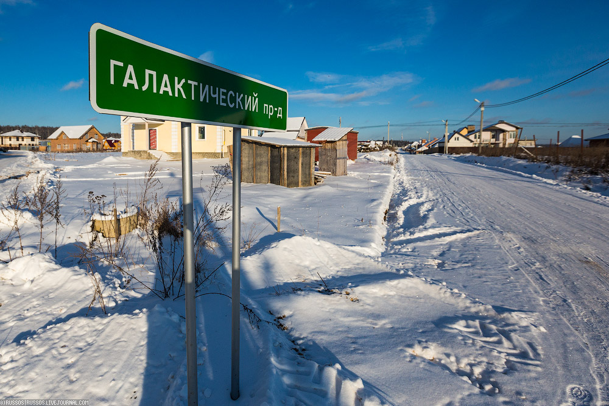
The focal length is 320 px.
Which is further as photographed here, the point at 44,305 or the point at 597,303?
the point at 597,303

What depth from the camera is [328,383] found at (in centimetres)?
236

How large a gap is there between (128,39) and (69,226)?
6.10 m

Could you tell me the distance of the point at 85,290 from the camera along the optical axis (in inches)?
140

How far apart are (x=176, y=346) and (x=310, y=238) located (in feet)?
10.4

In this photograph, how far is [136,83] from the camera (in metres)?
1.37

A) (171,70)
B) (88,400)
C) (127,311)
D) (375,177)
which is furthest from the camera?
(375,177)

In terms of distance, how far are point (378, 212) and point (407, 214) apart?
1.31m

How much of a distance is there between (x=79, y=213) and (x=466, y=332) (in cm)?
768

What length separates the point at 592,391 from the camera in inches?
103

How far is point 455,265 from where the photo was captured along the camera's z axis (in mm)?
5344

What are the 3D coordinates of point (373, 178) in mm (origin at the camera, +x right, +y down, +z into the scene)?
(3755, -1323, 17484)

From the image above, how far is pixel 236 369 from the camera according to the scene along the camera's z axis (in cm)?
212

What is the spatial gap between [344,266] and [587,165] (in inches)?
659

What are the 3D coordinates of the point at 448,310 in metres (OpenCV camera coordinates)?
(1.70, 1.27, 3.81)

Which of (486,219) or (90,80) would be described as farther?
(486,219)

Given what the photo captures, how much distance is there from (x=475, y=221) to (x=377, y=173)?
1207cm

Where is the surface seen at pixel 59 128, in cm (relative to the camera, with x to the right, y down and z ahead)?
(-5285, -1606, 6956)

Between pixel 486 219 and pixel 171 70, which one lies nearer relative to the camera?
pixel 171 70

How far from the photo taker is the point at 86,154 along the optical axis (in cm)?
3609

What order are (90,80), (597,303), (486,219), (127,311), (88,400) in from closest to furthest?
(90,80), (88,400), (127,311), (597,303), (486,219)

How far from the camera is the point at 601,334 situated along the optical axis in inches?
133

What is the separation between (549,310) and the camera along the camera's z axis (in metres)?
3.86
